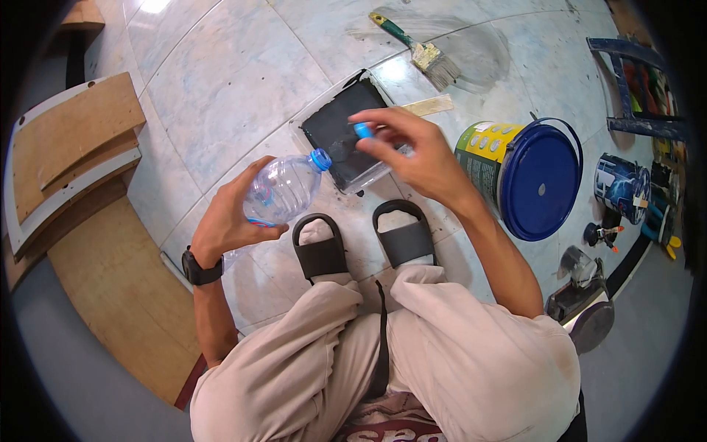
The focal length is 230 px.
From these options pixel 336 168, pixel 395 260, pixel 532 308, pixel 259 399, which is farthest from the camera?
pixel 395 260

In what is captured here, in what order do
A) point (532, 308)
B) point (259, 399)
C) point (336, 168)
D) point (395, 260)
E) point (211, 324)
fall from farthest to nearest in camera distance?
point (395, 260) → point (336, 168) → point (211, 324) → point (532, 308) → point (259, 399)

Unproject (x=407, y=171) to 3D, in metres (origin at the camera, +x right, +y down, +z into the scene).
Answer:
(0.060, -0.051, 0.238)

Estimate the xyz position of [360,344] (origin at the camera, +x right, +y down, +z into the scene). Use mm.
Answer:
(13, 204, 330)

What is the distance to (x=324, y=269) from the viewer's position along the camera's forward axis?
485 mm

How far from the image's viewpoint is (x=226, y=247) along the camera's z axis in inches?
10.67

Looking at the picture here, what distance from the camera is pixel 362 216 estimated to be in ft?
1.58

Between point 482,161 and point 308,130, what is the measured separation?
30.3 cm

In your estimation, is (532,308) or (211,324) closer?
(532,308)

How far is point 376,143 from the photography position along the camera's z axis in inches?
9.76

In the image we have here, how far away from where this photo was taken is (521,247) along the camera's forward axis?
499 mm

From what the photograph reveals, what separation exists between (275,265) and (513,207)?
517 mm

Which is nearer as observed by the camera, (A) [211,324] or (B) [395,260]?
(A) [211,324]

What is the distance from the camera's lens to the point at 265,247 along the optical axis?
0.52m

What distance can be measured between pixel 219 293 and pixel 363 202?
0.32 m

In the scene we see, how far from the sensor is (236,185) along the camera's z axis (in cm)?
27.4

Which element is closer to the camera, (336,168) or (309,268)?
(336,168)

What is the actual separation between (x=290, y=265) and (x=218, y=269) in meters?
0.27

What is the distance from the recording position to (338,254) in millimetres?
480

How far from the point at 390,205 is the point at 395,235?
61mm

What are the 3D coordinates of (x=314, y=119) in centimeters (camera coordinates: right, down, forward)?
(-6.8, -17.9, 37.9)

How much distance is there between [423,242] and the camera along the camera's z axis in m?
0.46

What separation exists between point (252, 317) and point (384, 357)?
477 millimetres
